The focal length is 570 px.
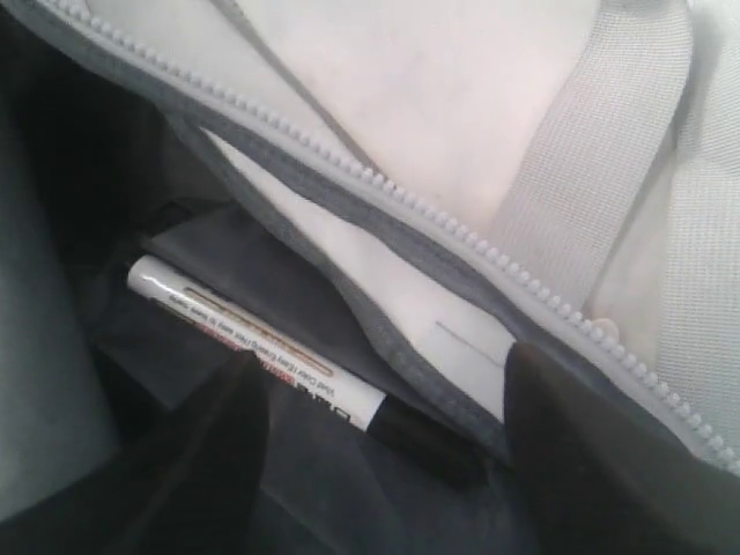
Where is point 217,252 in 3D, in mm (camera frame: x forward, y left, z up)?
(192, 51, 0)

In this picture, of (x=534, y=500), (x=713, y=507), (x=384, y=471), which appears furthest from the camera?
(x=384, y=471)

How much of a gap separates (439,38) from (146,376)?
165 millimetres

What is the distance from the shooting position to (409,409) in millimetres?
177

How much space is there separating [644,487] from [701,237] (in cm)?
13.5

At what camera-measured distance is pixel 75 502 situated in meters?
0.069

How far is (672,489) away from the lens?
0.067 m

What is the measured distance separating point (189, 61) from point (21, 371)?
0.416 feet

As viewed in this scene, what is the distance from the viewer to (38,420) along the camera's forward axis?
0.160 metres

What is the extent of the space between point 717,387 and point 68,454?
18.5cm

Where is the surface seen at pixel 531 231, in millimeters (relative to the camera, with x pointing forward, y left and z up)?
(194, -55, 7)

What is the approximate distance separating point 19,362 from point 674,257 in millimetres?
198

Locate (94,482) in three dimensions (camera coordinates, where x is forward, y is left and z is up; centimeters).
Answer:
(7.4, 3.5, -2.9)

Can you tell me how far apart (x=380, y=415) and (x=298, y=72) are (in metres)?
0.136

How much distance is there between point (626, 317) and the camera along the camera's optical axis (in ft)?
0.604

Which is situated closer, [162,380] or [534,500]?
[534,500]

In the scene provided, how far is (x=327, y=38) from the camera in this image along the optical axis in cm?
23.0

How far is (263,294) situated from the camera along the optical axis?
188 millimetres

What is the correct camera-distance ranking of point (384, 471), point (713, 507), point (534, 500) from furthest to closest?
point (384, 471), point (534, 500), point (713, 507)

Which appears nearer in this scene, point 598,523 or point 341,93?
point 598,523

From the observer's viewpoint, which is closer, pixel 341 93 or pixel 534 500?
pixel 534 500

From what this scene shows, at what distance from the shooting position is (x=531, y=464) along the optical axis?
0.103 m

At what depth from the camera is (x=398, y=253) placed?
0.589 ft
